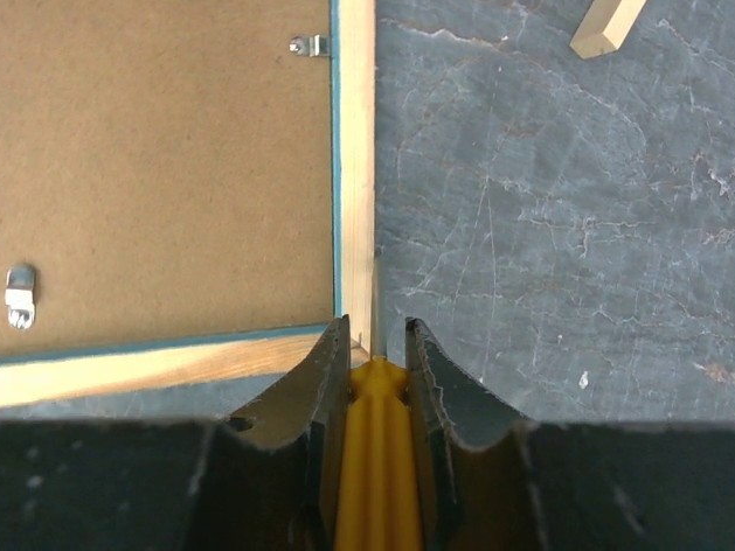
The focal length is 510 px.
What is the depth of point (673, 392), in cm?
32.7
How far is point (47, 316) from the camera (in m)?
0.182
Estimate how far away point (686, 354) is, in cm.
32.4
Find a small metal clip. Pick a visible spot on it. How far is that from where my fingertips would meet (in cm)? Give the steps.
Where the fingertips would meet: at (380, 329), depth ≈ 15.0 cm
Small metal clip: at (21, 277), depth ≈ 17.7 cm
Forward = object depth − fingertip depth = 17.7 − 15.0 = 2.7 cm
Right of the fingertips ≈ -12.7 cm
Down from the fingertips ≈ -1.5 cm
Total distance = √(forward² + right² + down²) = √(2.7² + (-12.7)² + (-1.5)²) = 13.1 cm
